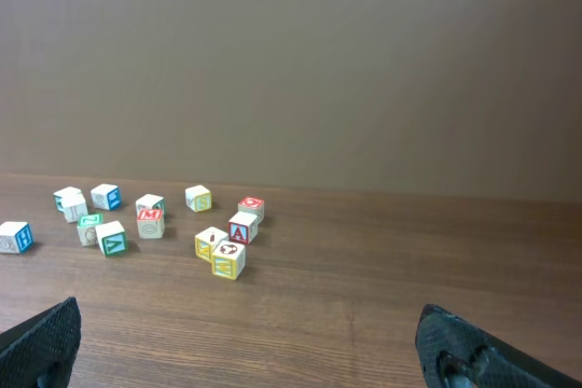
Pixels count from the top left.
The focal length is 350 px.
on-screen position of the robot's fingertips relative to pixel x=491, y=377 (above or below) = above
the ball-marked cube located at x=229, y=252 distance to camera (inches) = 15.7
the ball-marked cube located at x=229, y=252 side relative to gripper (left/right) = left
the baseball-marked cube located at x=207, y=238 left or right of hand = left
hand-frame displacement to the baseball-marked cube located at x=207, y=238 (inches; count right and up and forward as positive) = -2.1, -6.1, 11.5
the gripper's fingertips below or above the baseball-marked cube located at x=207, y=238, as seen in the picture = below
